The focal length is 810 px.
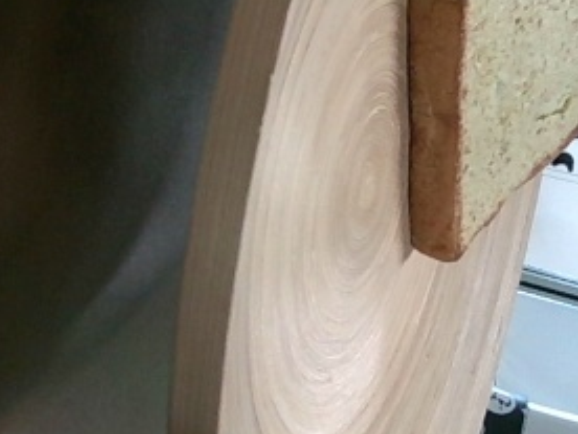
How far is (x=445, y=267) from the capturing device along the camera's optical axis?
26.5cm

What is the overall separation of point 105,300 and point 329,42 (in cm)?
9.5

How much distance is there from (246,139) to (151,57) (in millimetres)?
101

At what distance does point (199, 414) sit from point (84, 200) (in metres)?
0.09

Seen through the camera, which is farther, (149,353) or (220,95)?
(149,353)

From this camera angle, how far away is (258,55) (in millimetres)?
110

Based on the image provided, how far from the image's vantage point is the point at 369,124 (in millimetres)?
190

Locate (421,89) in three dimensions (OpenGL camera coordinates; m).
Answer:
(0.033, 0.032, -0.201)

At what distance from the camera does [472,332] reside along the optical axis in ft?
1.01

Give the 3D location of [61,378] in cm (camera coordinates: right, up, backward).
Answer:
(-5.6, -4.0, -20.0)

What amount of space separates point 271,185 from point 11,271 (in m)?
0.06

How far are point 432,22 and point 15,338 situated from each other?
0.389 feet

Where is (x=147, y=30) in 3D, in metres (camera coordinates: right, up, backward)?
(-0.035, 0.046, -0.196)

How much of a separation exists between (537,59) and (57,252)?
14.0 cm

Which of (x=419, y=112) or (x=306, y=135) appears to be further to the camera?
(x=419, y=112)

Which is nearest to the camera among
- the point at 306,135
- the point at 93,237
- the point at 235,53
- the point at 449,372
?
the point at 235,53

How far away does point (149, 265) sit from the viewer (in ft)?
0.76

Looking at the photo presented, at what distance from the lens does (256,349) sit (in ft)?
0.54

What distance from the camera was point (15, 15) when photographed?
148 mm

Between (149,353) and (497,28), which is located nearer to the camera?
(497,28)

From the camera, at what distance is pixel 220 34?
239 millimetres

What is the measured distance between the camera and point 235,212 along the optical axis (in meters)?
0.11

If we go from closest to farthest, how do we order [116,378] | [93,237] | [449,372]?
[93,237] < [116,378] < [449,372]
